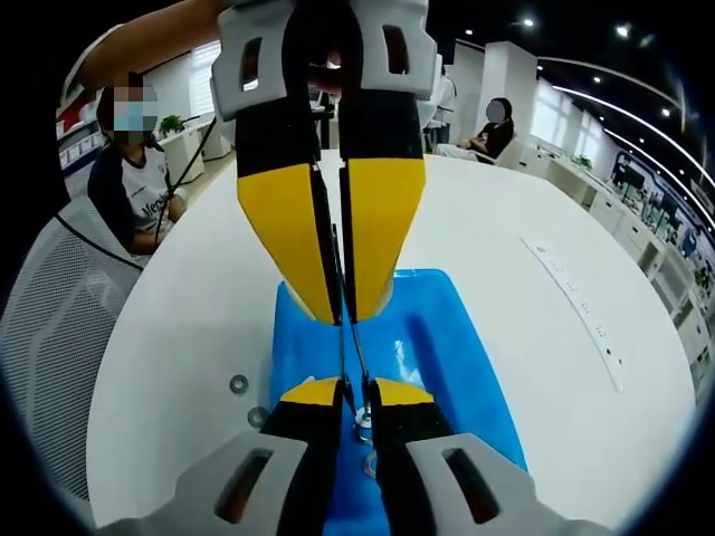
1. distance from camera to the blue container at (448, 359)?
(a) 10.2 cm
(b) 15.0 cm
(b) 15.0 cm
2. Give me the depth of the washer at (363, 421).
(a) 7.7 cm
(b) 13.0 cm
(b) 13.0 cm
3. Say which is nearer to the lens: point (483, 115) or point (541, 344).
(a) point (541, 344)
(b) point (483, 115)
(a) point (541, 344)
4. what depth is point (305, 344) at
(a) 17.4 cm
(b) 70.2 cm
(c) 34.9 cm
(d) 8.6 cm
(a) 17.4 cm
5. Point (446, 185) is how far from the camera?
(a) 145.5 cm
(b) 44.5 cm
(c) 98.0 cm
(d) 66.0 cm
(b) 44.5 cm
6. please estimate depth for point (277, 284)
(a) 46.0 cm
(b) 22.2 cm
(b) 22.2 cm
7. Is point (437, 246) at less than 10 cm from the camera?
(a) Yes
(b) No
(b) No
8. From the camera, how far is point (180, 154)?
(a) 213.3 cm
(b) 133.0 cm
(a) 213.3 cm
